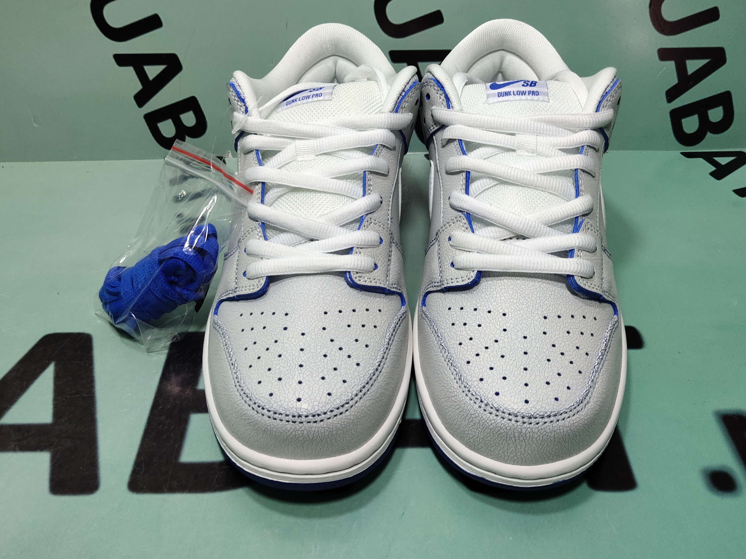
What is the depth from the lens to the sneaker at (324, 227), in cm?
42.4
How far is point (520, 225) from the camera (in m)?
0.368
